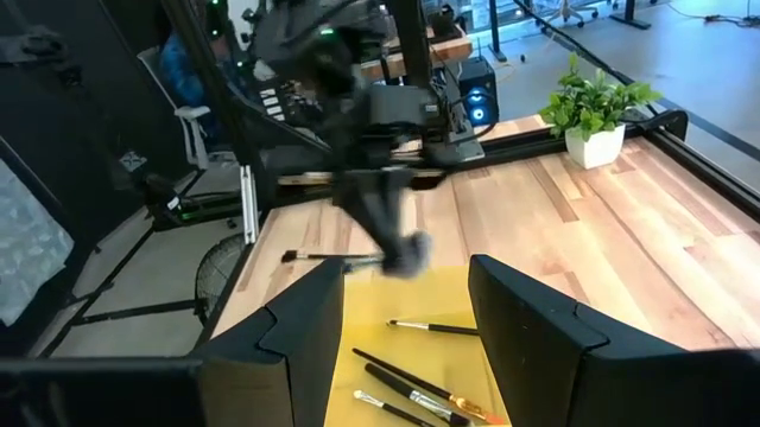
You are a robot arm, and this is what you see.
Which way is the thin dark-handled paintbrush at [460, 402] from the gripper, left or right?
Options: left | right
right
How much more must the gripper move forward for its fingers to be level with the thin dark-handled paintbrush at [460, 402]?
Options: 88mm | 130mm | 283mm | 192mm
192mm
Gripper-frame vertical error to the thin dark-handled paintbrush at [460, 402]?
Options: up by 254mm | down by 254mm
down by 254mm
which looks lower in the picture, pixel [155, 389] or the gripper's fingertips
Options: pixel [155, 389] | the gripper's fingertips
pixel [155, 389]
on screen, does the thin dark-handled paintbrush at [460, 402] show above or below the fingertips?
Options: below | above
below
